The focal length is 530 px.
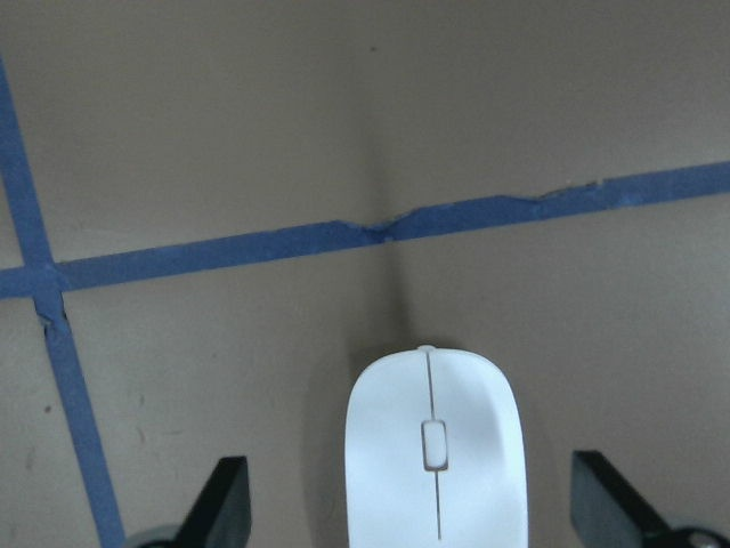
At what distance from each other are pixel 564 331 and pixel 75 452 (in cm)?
17.8

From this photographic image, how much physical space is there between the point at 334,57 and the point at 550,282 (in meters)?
0.10

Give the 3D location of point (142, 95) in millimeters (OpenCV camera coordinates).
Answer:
(-73, -55, 167)

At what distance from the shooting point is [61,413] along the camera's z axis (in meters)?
0.19

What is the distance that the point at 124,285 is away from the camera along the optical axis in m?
0.18

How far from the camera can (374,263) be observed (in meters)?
0.18

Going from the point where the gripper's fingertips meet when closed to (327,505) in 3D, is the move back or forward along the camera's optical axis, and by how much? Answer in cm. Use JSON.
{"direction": "forward", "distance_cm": 3.2}

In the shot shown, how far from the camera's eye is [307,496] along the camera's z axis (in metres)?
0.19

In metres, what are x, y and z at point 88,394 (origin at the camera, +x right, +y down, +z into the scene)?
(-0.100, 0.044, 0.185)

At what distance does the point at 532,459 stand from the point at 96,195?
0.571 ft

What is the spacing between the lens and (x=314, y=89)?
166mm

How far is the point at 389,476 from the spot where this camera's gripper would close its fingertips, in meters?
0.01

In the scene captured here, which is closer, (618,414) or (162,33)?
(162,33)

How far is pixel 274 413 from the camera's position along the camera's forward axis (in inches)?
7.30

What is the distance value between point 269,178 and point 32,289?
9.0 cm

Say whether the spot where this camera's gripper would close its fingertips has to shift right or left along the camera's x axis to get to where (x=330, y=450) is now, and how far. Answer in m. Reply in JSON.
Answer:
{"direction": "left", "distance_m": 0.026}

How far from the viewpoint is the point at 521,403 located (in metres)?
0.18

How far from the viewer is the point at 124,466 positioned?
190 mm

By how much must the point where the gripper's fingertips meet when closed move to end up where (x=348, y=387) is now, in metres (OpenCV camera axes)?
(-0.019, -0.019, 0.024)

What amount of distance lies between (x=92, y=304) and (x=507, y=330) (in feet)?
0.46

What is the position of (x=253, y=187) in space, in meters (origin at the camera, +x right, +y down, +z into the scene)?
(-0.038, -0.027, 0.172)

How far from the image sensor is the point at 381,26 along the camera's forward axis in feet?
0.53

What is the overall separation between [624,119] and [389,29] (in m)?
0.08
